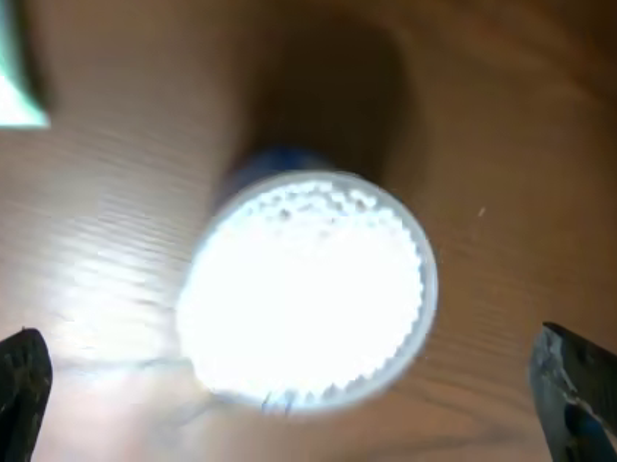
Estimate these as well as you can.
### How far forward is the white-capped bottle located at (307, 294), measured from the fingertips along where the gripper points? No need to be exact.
5 centimeters ahead.

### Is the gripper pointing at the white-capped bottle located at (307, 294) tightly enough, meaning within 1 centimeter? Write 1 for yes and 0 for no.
0

